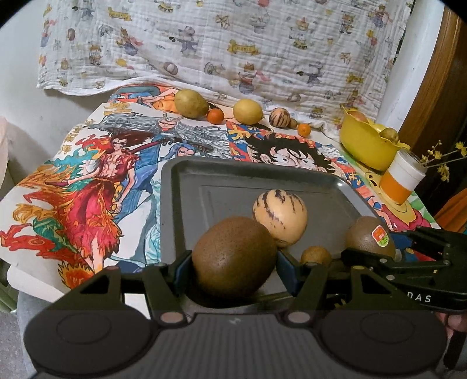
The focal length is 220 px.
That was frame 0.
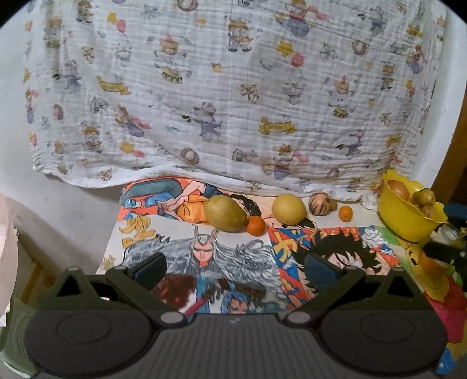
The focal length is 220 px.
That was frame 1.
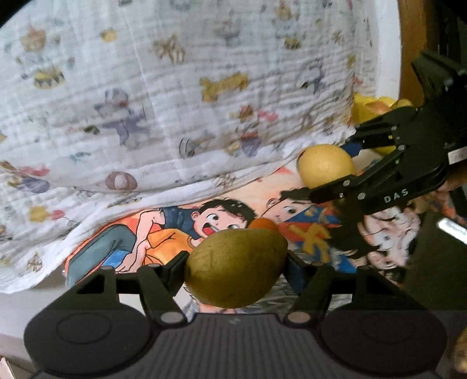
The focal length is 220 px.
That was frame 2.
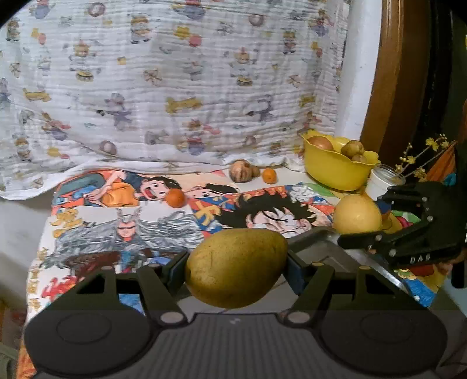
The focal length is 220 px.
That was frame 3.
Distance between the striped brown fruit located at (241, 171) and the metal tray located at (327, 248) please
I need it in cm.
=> Just about 23.0 cm.
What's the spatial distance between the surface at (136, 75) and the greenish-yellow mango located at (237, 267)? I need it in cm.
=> Close to 36.5 cm.
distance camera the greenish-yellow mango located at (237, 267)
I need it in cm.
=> It's roughly 11.6 cm from the lens.
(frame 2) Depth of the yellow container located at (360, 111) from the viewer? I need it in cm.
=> About 36.8 cm.
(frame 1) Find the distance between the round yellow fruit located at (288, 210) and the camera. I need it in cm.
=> About 37.2 cm.
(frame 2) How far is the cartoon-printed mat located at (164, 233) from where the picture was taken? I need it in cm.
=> 24.2 cm, roughly.
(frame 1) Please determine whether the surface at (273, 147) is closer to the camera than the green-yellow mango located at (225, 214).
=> Nope.
